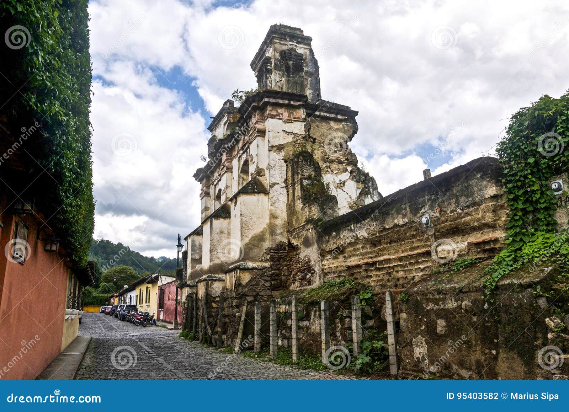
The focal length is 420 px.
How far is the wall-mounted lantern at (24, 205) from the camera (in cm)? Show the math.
Opposite edges: (14, 205), (33, 205)
True size ≈ 21.7 cm
Size in the image = 33 - 14 = 19 px
Depth = focal length * true size / size in the image = 420 * 21.7 / 19 = 479.7 cm
